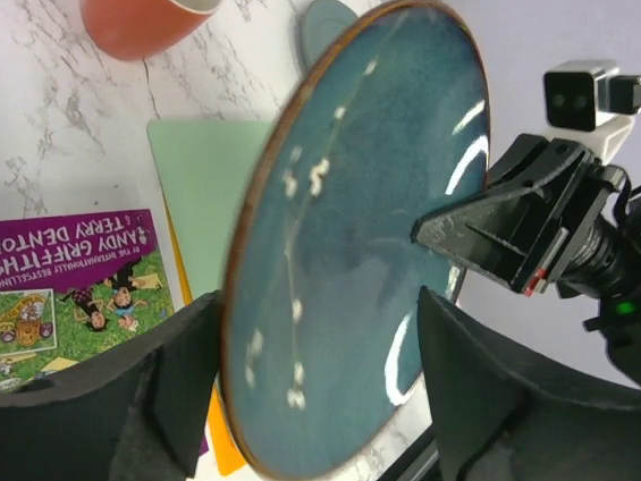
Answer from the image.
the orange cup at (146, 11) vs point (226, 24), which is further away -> Point (226, 24).
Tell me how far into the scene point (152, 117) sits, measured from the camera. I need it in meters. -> 0.40 m.
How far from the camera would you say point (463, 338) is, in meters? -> 0.10 m.
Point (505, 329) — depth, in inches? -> 32 in.
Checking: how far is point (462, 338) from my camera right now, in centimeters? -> 10 cm.
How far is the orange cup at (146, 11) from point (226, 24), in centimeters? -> 19 cm.
